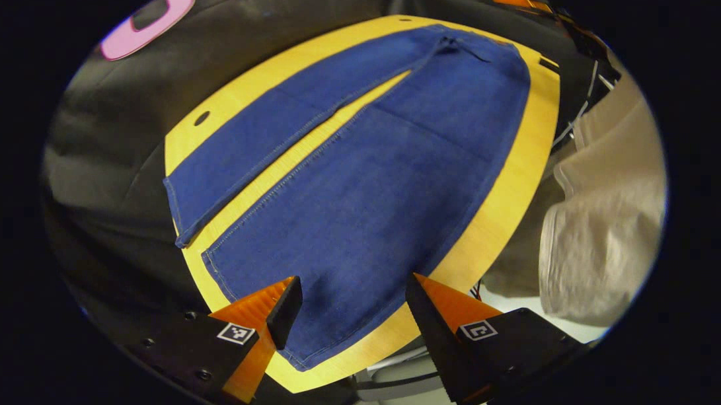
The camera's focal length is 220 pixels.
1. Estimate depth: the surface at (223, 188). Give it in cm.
24.3
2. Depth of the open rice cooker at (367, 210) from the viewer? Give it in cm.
not in frame
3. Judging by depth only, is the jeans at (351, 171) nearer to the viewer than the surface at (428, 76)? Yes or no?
yes
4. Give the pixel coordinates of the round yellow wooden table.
no round yellow wooden table visible
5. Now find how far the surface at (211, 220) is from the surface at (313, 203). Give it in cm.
14.7
